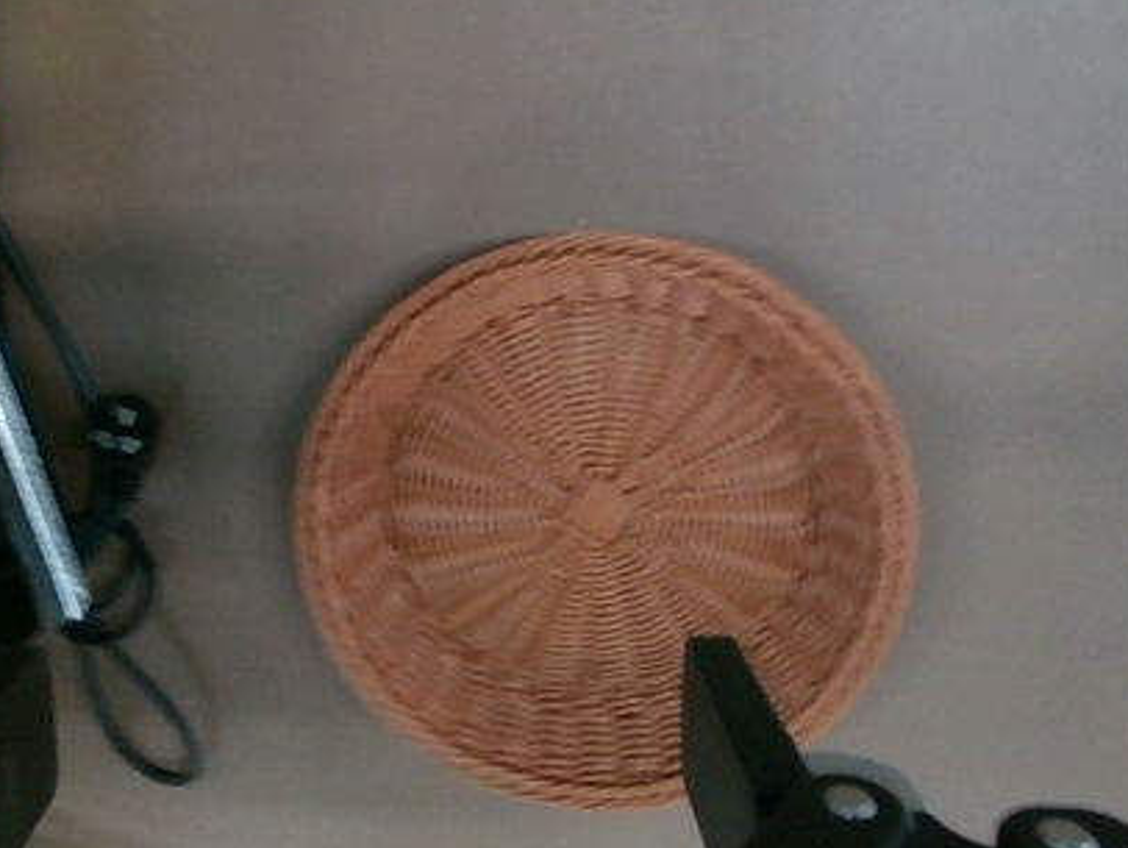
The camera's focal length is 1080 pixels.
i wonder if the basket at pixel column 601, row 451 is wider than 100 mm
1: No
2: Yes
2
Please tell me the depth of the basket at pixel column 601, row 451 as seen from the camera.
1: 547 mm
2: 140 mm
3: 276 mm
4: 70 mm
1
